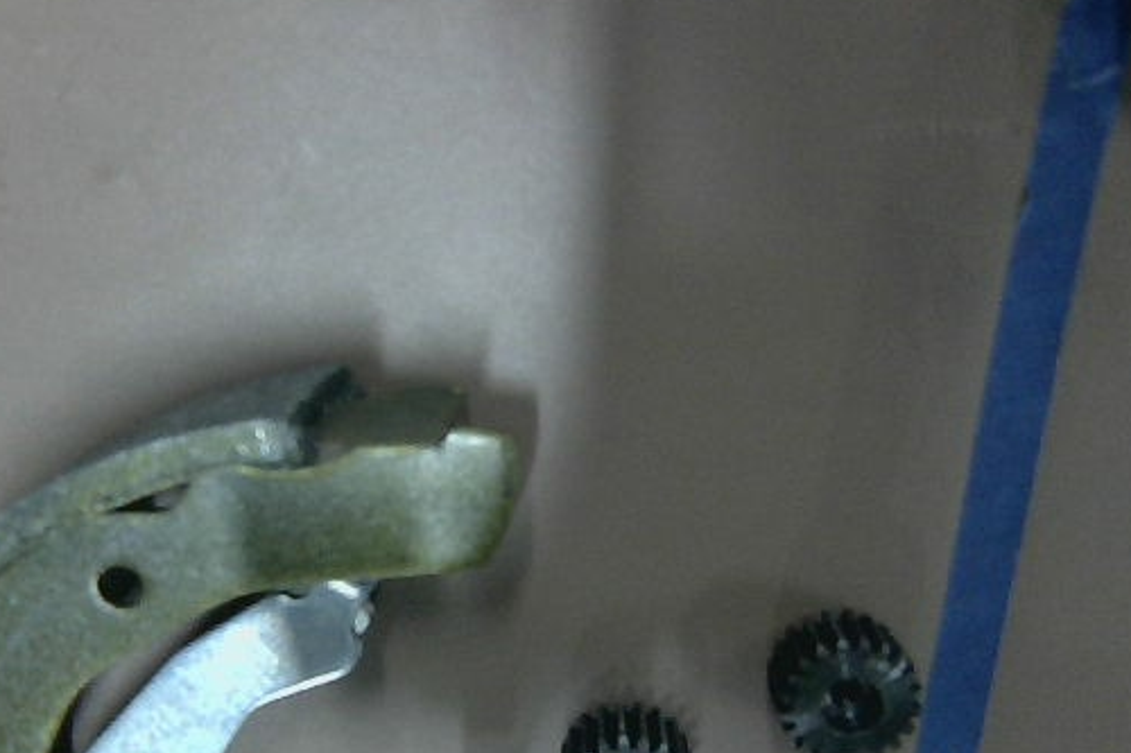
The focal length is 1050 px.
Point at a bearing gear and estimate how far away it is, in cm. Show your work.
Location: (844, 679)
Edges: (778, 716), (909, 660)
Apparent size = sqrt((909 - 778)^2 + (716 - 660)^2) = 142 px
Physical size ≈ 2.1 cm
Depth = focal length * physical size / apparent size = 1050 * 2.1 / 142 = 15.5 cm
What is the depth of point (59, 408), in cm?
15.7
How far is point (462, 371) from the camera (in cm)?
15.5
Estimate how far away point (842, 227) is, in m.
0.149
